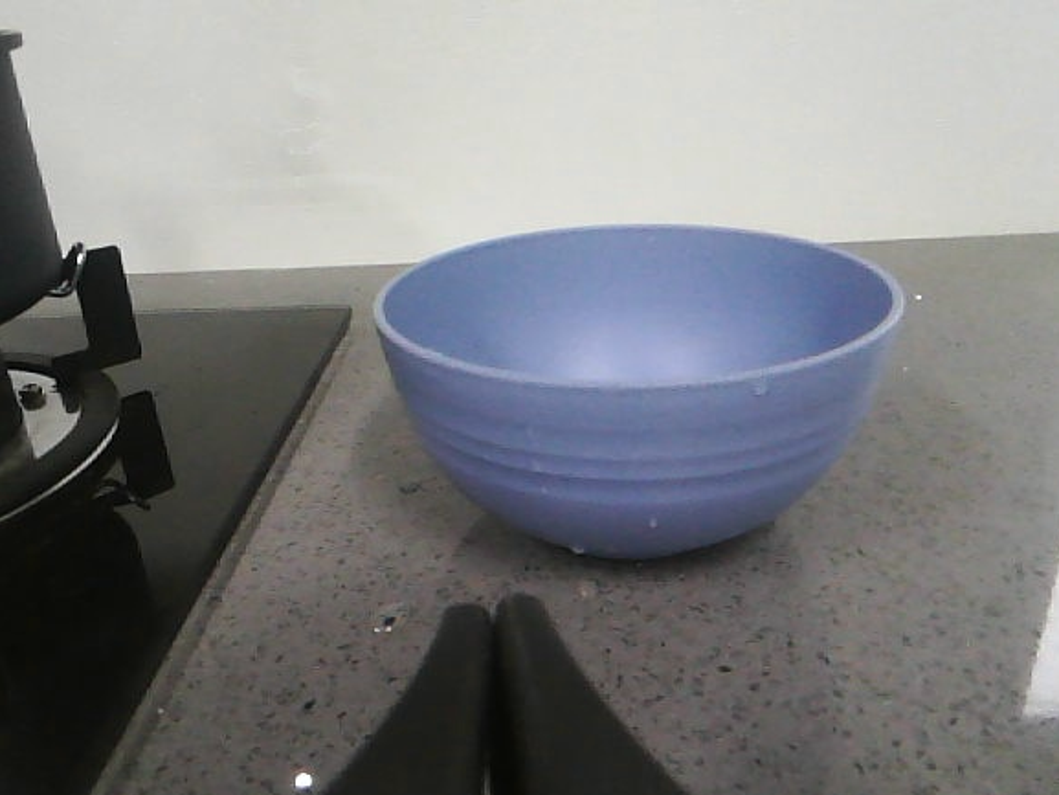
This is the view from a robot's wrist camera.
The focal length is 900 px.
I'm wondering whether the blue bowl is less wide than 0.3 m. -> Yes
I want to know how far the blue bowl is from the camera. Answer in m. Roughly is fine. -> Roughly 0.19 m
